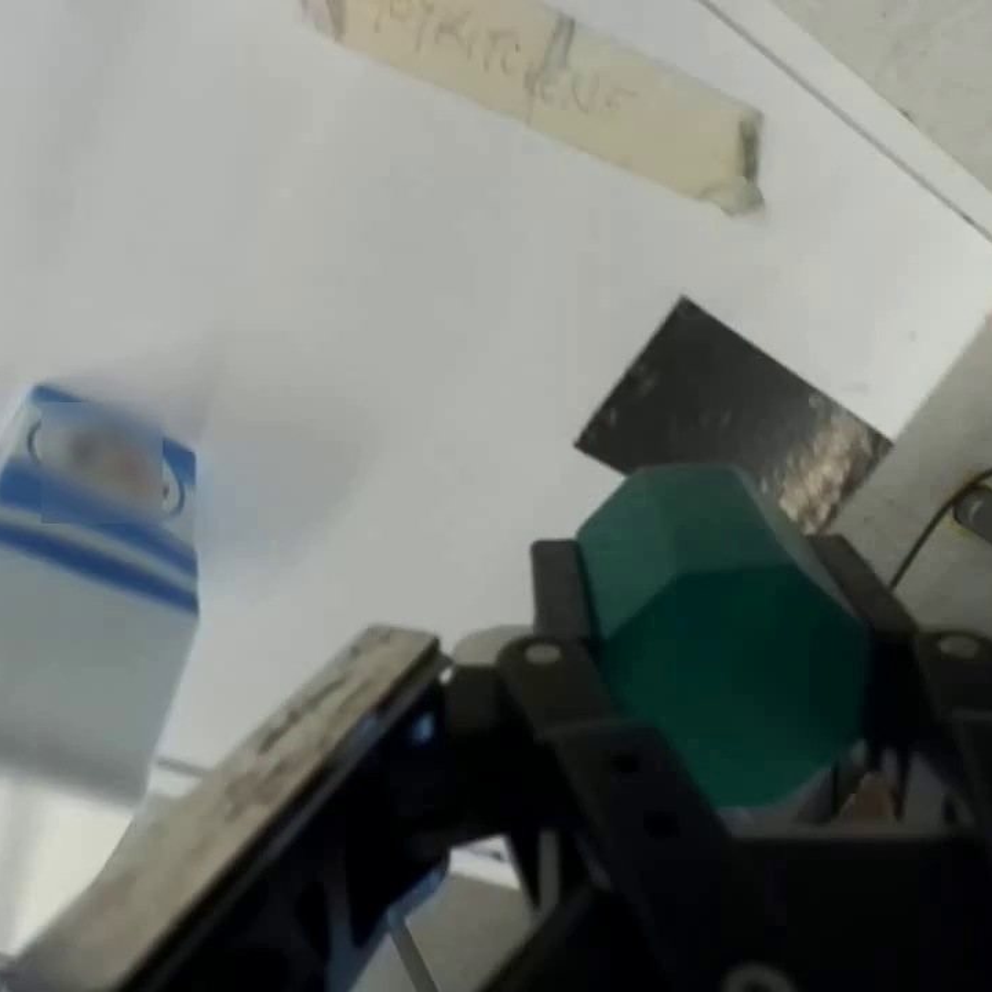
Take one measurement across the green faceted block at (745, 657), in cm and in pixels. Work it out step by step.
Actual size: about 5.4 cm
Edge pixels: (603, 504), (842, 761)
Size in pixels = sqrt((842 - 603)^2 + (761 - 504)^2) = 351 px
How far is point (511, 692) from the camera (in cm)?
11.9
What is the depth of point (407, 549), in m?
0.272
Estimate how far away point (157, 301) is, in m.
0.229
